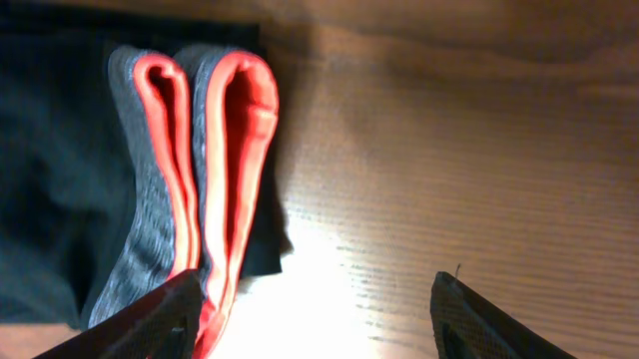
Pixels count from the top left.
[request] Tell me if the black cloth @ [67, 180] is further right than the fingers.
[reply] no
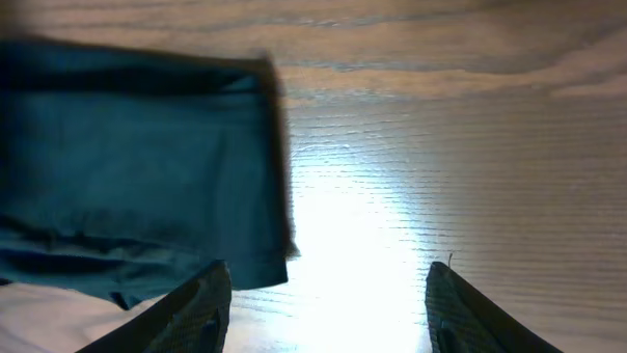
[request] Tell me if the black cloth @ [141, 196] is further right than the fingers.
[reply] no
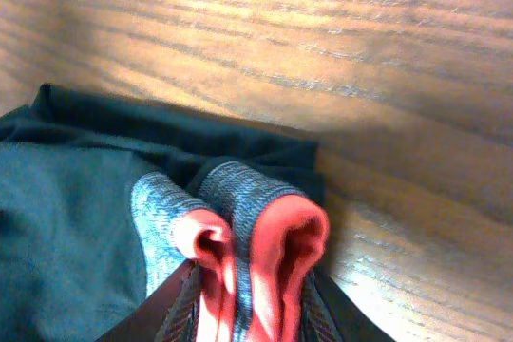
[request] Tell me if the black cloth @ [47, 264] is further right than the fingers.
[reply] no
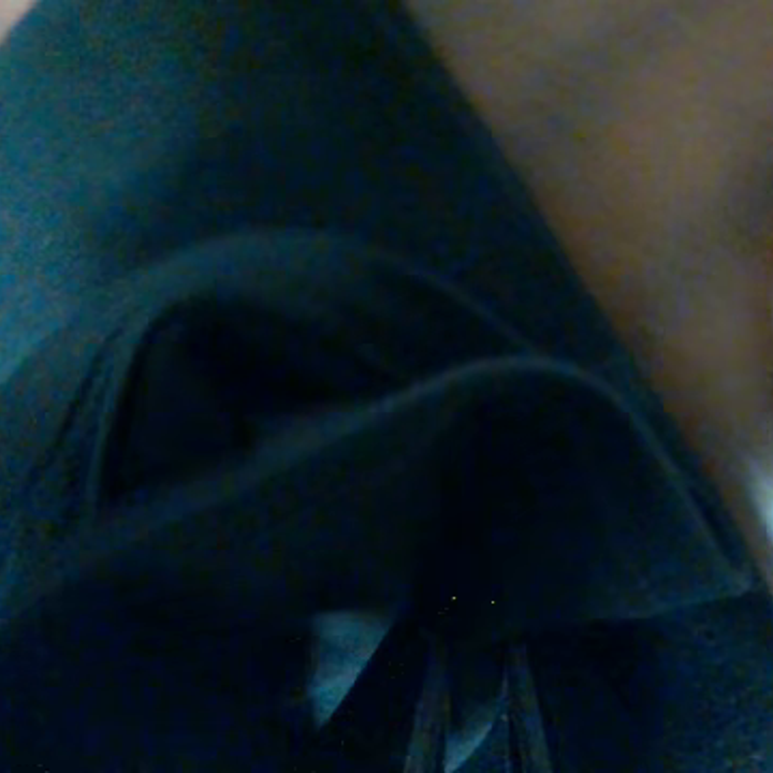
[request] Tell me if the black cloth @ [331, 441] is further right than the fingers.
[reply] no
